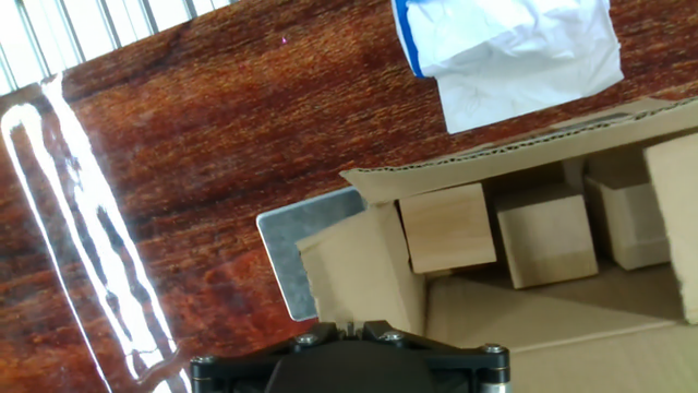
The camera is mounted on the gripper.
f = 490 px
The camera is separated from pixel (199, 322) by 48.0 centimeters.
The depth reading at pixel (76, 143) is 47.1 centimeters.
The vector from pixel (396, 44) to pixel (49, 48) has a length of 32.4 centimeters.
